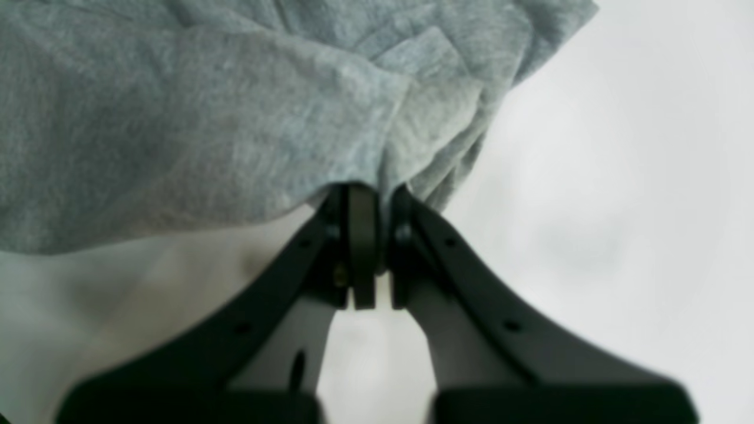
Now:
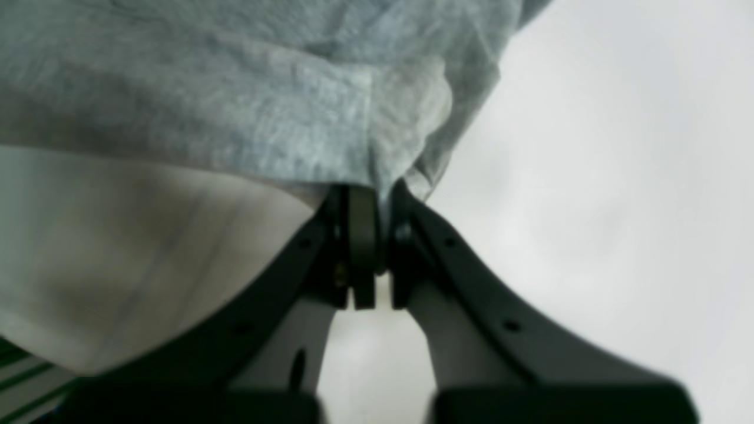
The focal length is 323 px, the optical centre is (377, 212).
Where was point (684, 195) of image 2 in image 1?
[711, 368]
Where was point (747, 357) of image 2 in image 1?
out of view
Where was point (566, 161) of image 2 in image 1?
[592, 324]
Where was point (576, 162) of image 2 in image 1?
[603, 327]
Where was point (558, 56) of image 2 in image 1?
[588, 224]
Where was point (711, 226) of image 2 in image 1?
[738, 401]
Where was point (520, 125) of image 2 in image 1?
[548, 286]
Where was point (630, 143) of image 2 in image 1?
[656, 313]
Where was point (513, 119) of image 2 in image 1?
[542, 280]
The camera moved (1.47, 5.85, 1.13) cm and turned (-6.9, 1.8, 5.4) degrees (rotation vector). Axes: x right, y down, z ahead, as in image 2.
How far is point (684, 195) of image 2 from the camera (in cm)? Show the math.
Same point in image 1: (711, 368)
Lens distortion: small
Without the rotation = (711, 368) rotated by (6.9, -1.8, -5.4) degrees = (688, 290)
Parallax in y = 290 - 195 = 95 px
Pixels from centre = 290 - 212 = 78 px
Depth = (focal length * move down - pixels from centre * move ahead) / parallax = (323 * 5.85 - 78 * 1.13) / 95 = (1889.55 - 88.14) / 95 = 1801.41 / 95 = 19.0 cm
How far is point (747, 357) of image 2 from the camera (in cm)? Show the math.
Same point in image 1: out of view, so can't triangulate
Depth: about 19.5 cm
